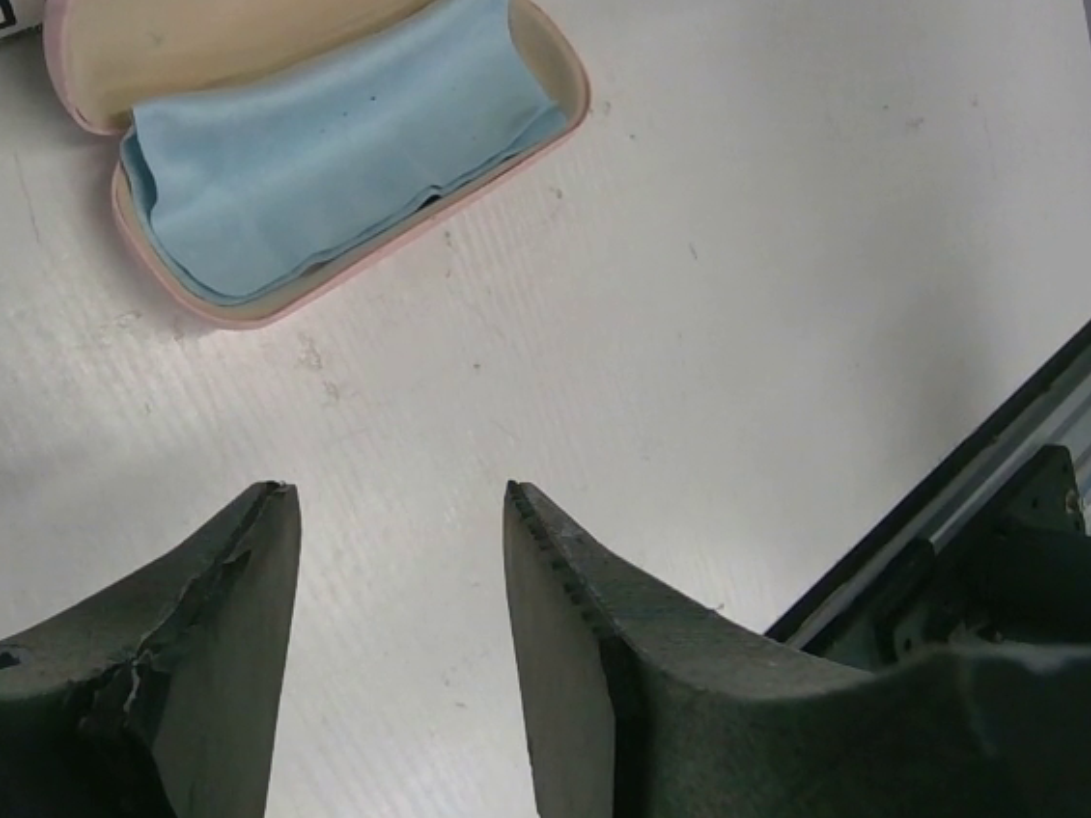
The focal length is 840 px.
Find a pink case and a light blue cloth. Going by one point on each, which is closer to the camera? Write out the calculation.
Pink case: pixel (194, 8), depth ≈ 19.9 cm
Light blue cloth: pixel (279, 166), depth ≈ 23.7 cm
Comparison: 19.9 < 23.7
Answer: pink case
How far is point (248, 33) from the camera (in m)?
0.21
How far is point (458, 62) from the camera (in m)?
0.27
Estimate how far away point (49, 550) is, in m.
0.22
